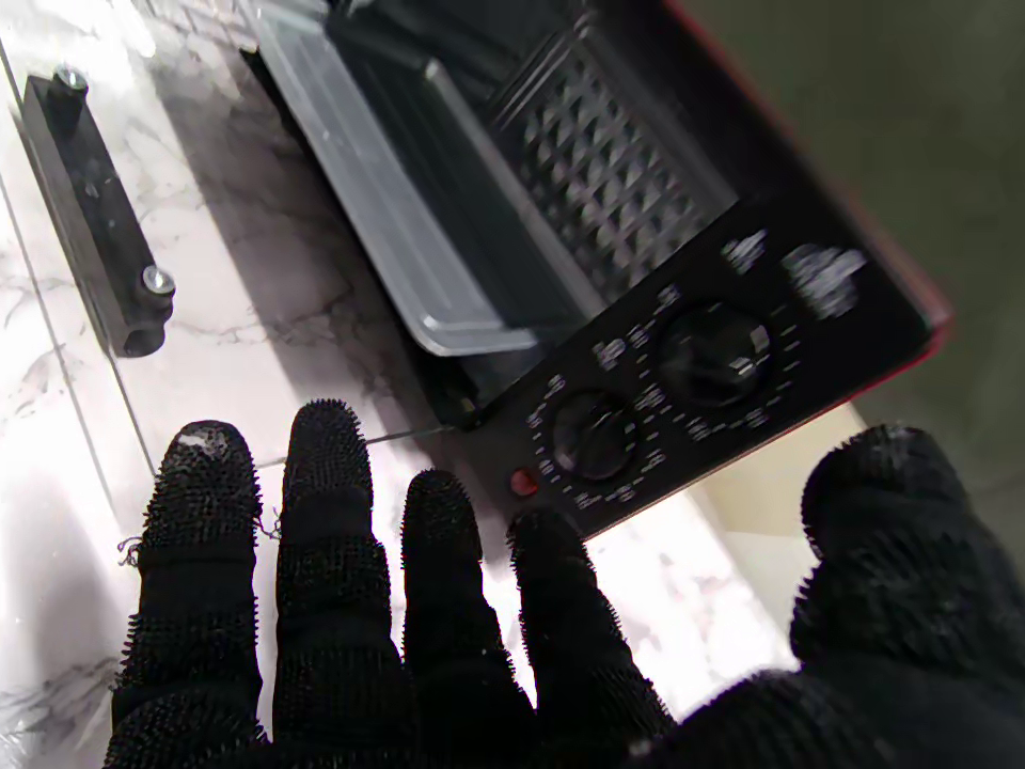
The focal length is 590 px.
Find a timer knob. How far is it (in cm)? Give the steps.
Location: (593, 425)
Edges: (584, 479), (605, 393)
Size in the image = sqrt((605 - 584)^2 + (479 - 393)^2) = 89 px
Real size: about 3.6 cm
Distance = focal length * real size / size in the image = 590 * 3.6 / 89 = 23.9 cm
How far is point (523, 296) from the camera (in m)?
0.290
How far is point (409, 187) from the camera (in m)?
0.276
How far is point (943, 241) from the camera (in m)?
0.462
